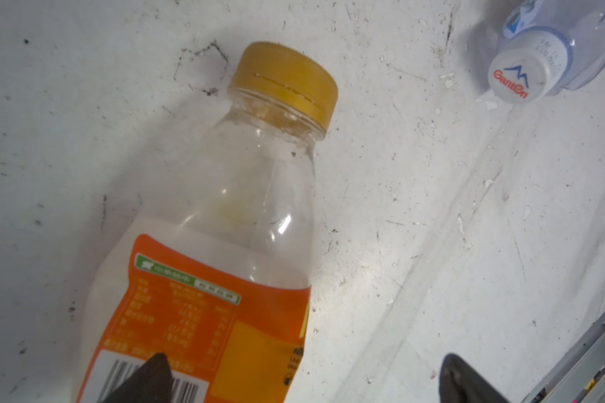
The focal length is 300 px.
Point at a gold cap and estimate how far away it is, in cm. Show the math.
Pixel: (277, 71)
Edge pixels: (240, 60), (335, 101)
Span in pixels = sqrt((335 - 240)^2 + (101 - 60)^2) = 103 px
Physical span ≈ 3.9 cm
Depth = focal length * physical span / span in pixels = 300 * 3.9 / 103 = 11.4 cm
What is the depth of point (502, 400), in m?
0.07
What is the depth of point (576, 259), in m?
0.22
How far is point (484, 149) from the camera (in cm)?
18.9
